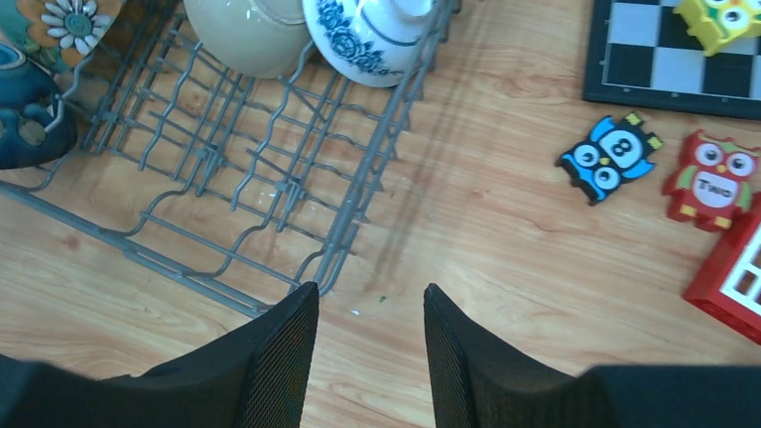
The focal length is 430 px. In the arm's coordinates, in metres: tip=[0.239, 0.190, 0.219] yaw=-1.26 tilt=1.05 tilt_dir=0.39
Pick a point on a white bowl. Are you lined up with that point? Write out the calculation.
White bowl: at (365, 32)
Spot straight below the gripper: (414, 304)
Offset right in the image ~ -0.025 m
Offset up in the image ~ 0.187 m
Image right, in the arm's axes = (cos(yaw), sin(yaw)) = (cos(-1.26), sin(-1.26)) = (0.306, -0.952)
Image up, in the arm's axes = (-sin(yaw), cos(yaw)) = (0.952, 0.306)
Move = offset right * image right + offset up * image up = -0.025 * (0.306, -0.952) + 0.187 * (0.952, 0.306) = (0.170, 0.081) m
Target = tip + move = (0.239, 0.190) + (0.170, 0.081) = (0.409, 0.271) m
Distance to move = sqrt(0.170**2 + 0.081**2) = 0.188 m
Lined up (within 0.02 m)? 0.188 >= 0.02, so no
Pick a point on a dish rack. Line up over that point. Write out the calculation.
Dish rack: at (240, 146)
Spot straight below the gripper: (414, 304)
Offset right in the image ~ -0.154 m
Offset up in the image ~ 0.141 m
Image right, in the arm's axes = (cos(yaw), sin(yaw)) = (cos(-1.26), sin(-1.26)) = (0.306, -0.952)
Image up, in the arm's axes = (-sin(yaw), cos(yaw)) = (0.952, 0.306)
Move = offset right * image right + offset up * image up = -0.154 * (0.306, -0.952) + 0.141 * (0.952, 0.306) = (0.087, 0.190) m
Target = tip + move = (0.239, 0.190) + (0.087, 0.190) = (0.326, 0.380) m
Distance to move = sqrt(0.087**2 + 0.190**2) = 0.209 m
Lined up before the move (within 0.02 m)? 0.209 >= 0.02, so no
